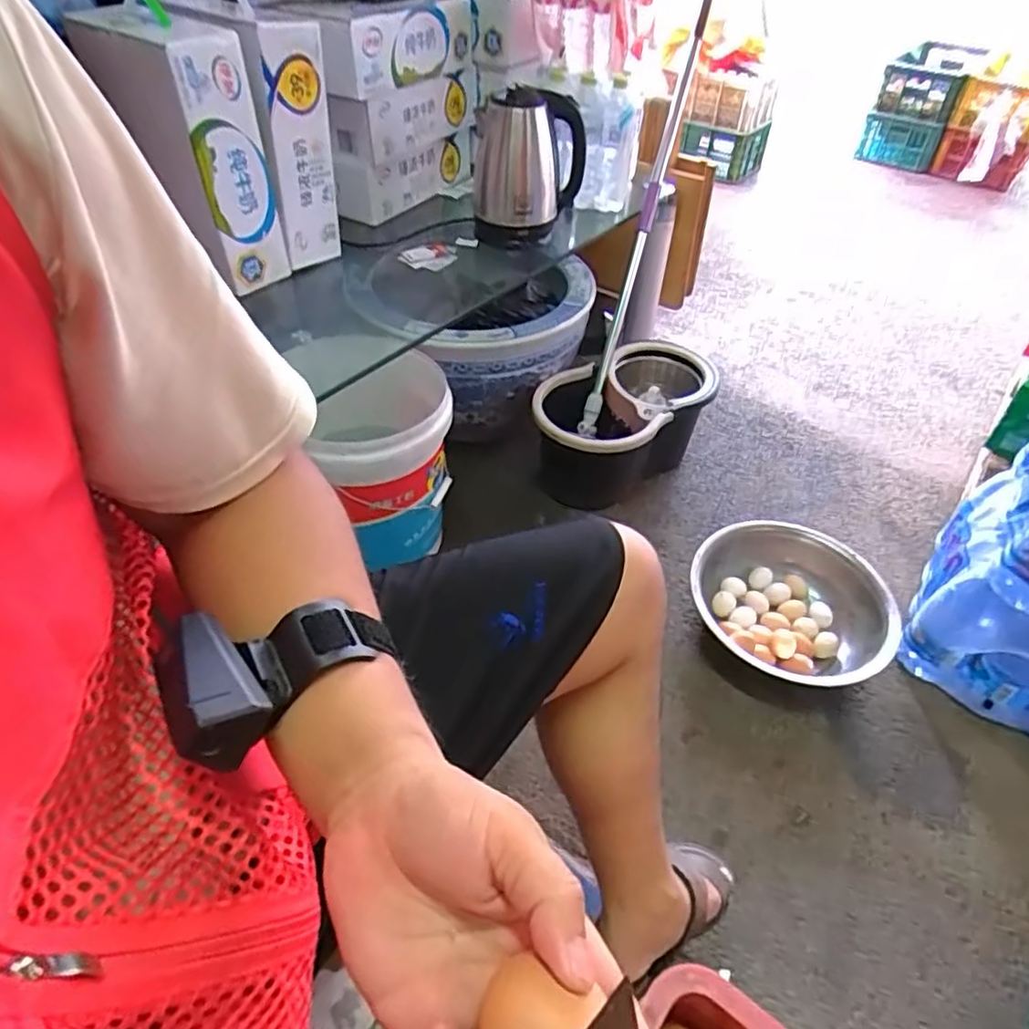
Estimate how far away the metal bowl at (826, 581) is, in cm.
110.9
